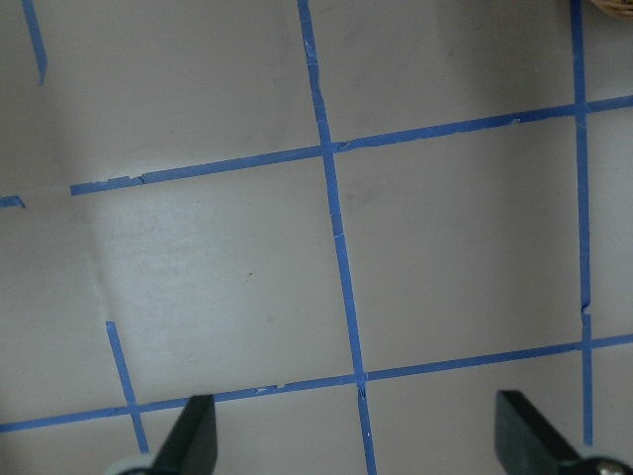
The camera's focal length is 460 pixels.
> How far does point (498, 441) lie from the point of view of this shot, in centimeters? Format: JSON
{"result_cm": 14.3}
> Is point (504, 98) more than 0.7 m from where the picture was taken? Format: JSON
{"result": false}
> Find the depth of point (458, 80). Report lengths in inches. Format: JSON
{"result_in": 16.4}
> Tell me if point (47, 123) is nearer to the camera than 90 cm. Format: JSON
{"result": true}
